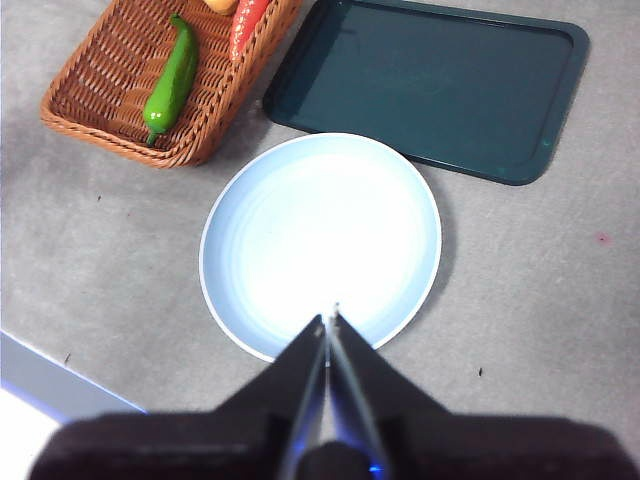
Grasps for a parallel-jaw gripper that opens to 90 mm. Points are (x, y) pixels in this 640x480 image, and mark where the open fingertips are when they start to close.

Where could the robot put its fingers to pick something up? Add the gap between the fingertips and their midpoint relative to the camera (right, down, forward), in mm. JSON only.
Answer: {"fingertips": [[319, 124], [328, 185]], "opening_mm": 65, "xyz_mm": [-4, -76, 405]}

